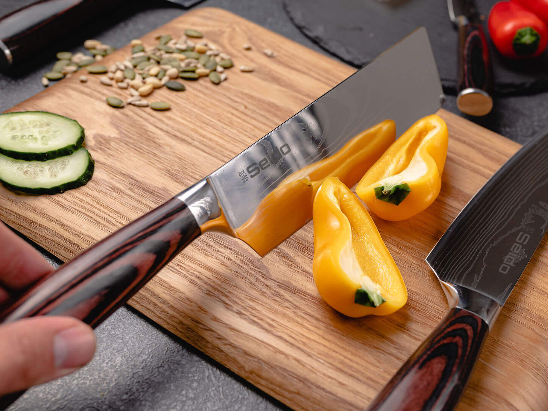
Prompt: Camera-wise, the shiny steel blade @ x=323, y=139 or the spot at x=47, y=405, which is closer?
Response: the spot at x=47, y=405

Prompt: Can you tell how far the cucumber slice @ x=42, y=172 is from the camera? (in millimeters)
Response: 390 mm

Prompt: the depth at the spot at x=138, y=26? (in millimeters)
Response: 544 mm

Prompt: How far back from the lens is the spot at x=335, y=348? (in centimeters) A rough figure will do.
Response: 34 cm

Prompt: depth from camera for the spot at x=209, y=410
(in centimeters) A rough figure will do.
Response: 33 cm

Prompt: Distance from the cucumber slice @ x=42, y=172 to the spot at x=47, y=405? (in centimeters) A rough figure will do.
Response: 14 cm

